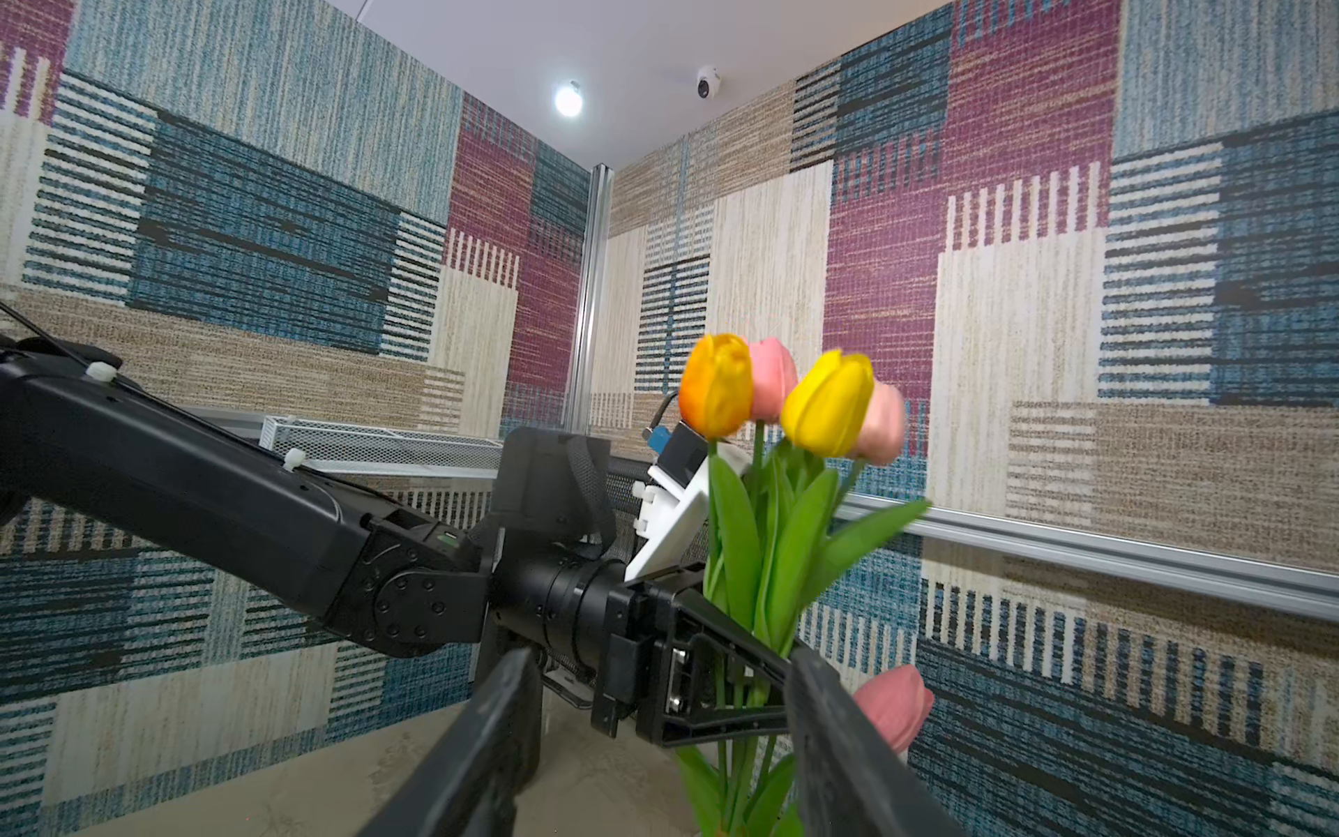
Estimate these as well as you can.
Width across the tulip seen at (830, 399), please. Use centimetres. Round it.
Approx. 3 cm.
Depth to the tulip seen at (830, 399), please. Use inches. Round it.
Approx. 9 in.
